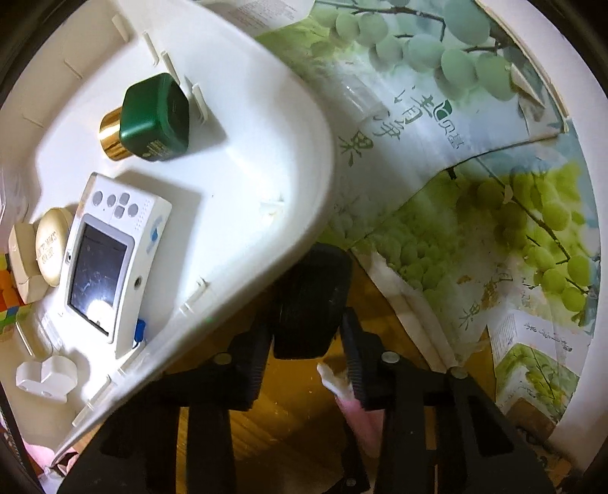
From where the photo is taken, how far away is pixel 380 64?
0.11m

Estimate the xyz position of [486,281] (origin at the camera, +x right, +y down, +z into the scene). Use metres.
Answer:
(0.150, 0.022, 0.148)

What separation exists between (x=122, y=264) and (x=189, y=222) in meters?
0.04

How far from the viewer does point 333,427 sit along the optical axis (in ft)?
0.44

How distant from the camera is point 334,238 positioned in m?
0.12

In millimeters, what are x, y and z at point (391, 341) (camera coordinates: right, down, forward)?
(57, 56, 137)

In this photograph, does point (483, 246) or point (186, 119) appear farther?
point (483, 246)

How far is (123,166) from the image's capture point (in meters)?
0.10

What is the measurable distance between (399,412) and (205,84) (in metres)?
0.13

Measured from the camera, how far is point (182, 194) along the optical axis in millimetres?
108

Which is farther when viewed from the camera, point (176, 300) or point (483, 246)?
point (483, 246)

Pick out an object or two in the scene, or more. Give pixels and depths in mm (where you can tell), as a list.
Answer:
- grape-printed carton (475, 190): 127 mm
- round cream compact (53, 247)
- gold cap (112, 135)
- white tray (266, 114)

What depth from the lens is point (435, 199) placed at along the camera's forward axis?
133 mm

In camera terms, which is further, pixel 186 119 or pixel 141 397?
pixel 186 119

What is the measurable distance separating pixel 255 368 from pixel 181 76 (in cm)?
13.6

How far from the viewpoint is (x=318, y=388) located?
0.427ft

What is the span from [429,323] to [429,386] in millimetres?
89

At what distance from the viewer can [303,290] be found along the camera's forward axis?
96mm
